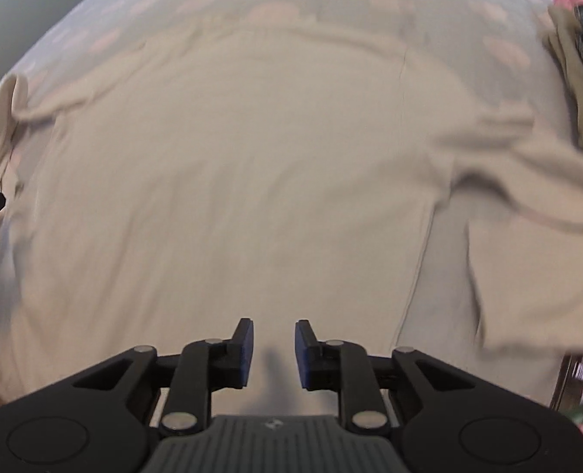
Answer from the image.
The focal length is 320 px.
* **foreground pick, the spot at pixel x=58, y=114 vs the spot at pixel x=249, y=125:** The spot at pixel x=249, y=125.
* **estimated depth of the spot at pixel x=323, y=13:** 0.380 metres.
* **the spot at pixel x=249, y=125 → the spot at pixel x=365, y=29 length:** 0.227 metres.
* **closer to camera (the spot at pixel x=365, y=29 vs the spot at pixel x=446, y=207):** The spot at pixel x=446, y=207.
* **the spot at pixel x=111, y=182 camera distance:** 0.279 metres.
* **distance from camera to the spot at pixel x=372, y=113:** 0.271 metres.
